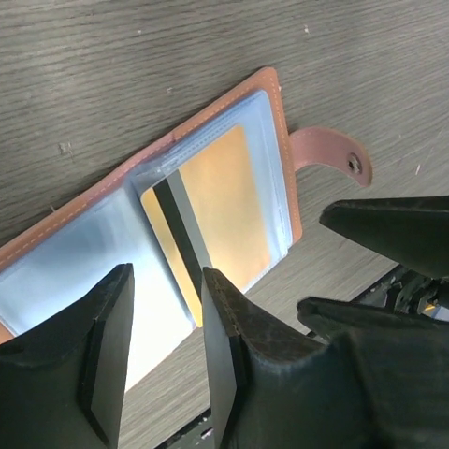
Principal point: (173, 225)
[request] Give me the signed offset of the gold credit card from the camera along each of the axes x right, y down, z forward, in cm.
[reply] (1.2, -0.8, 17.3)
